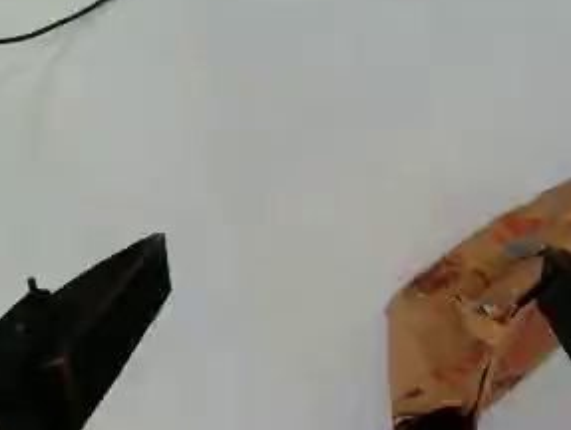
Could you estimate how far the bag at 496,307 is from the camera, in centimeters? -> 43.6cm.
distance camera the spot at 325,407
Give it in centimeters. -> 77.8cm.
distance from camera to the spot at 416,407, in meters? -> 0.436m.
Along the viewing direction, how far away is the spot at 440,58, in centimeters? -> 83.5cm.
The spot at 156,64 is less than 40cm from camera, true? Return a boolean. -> False
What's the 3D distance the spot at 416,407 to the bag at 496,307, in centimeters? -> 11.4cm.
